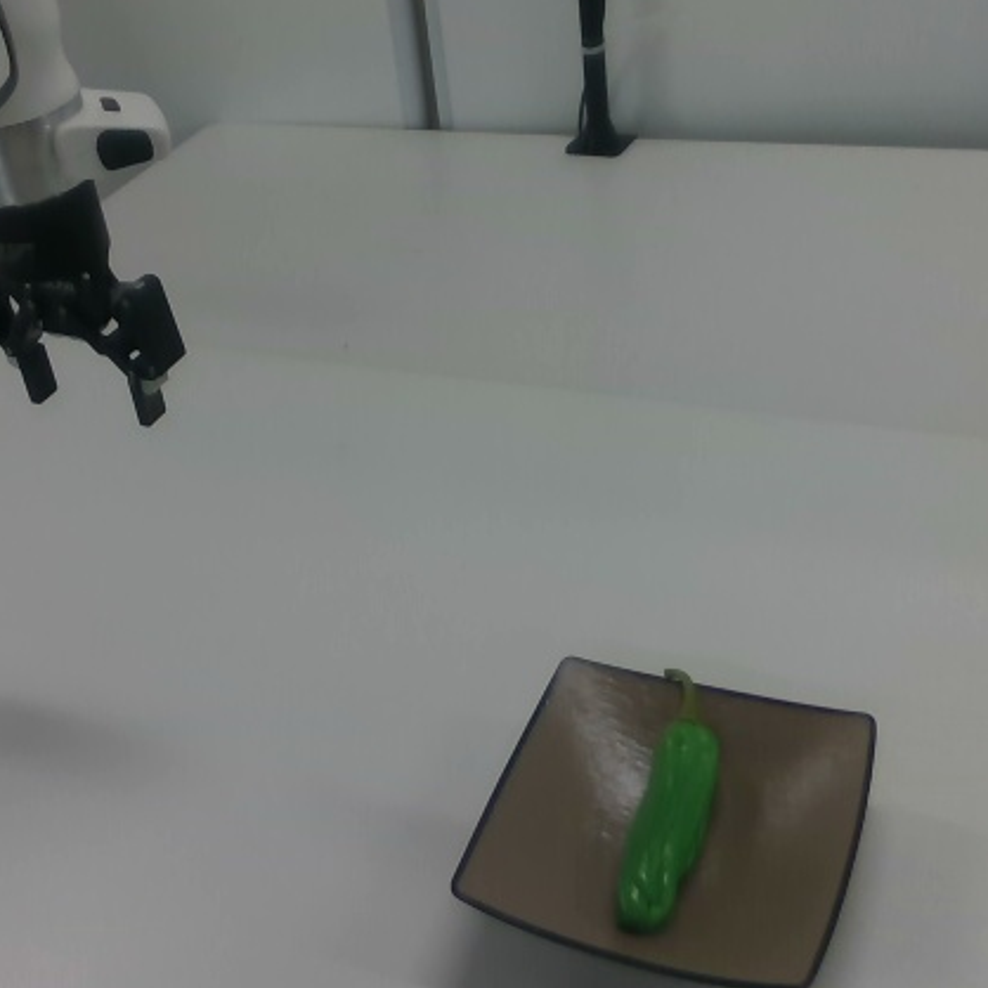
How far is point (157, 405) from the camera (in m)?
0.928
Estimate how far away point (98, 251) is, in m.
0.880
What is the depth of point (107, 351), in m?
0.900
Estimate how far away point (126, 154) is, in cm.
84.6
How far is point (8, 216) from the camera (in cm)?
84.9
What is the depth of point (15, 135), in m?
0.808
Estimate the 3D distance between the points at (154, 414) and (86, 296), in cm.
9.1
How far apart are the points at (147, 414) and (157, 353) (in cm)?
5.7
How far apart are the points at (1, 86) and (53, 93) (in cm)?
5.9
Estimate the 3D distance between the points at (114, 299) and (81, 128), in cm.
11.0
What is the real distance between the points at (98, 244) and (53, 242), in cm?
3.2
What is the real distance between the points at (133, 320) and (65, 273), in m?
0.049
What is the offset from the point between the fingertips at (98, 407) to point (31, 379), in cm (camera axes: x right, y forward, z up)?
-4.5, 0.2, 1.9
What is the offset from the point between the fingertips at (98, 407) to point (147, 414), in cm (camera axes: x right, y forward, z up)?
3.9, -3.1, -0.5
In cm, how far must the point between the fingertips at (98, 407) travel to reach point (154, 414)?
5.6
